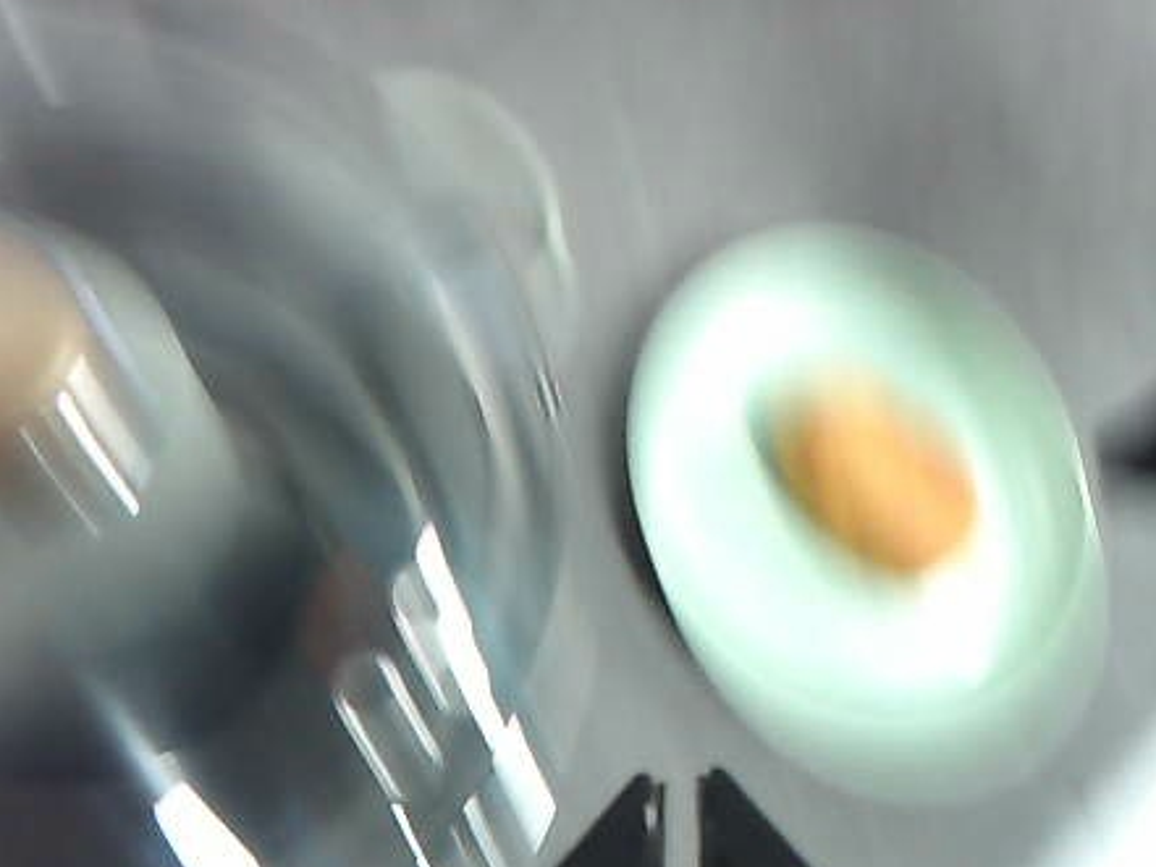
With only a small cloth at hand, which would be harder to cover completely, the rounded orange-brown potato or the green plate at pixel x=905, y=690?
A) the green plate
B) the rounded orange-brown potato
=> A) the green plate
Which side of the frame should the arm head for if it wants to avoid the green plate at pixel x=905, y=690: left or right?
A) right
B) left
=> B) left
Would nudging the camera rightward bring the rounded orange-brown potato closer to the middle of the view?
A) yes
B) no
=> A) yes
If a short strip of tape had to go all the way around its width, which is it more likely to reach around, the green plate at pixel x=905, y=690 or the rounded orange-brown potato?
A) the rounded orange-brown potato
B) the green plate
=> A) the rounded orange-brown potato
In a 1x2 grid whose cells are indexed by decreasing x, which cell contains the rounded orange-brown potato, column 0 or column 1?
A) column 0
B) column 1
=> A) column 0
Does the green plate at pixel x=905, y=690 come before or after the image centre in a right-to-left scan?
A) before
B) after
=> A) before
